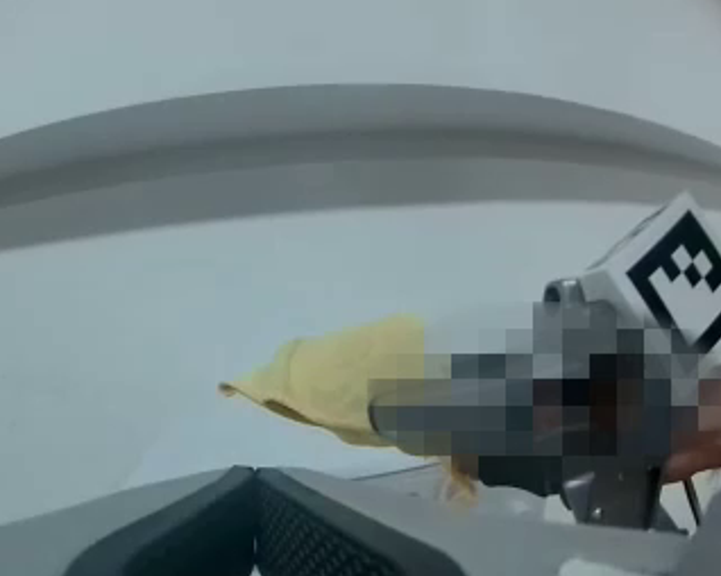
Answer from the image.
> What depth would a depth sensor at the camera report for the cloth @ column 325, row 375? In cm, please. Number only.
18.9
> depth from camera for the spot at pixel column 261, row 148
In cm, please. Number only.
61.9
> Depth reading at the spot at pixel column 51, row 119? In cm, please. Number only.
36.4
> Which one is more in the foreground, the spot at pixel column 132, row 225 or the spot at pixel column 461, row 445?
spot at pixel column 461, row 445
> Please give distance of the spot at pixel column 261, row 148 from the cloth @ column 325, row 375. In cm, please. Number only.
56.1
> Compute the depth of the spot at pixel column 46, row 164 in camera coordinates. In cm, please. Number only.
45.7
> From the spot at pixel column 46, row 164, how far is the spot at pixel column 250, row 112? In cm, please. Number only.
41.9
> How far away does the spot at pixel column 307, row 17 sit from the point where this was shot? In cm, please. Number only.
49.1
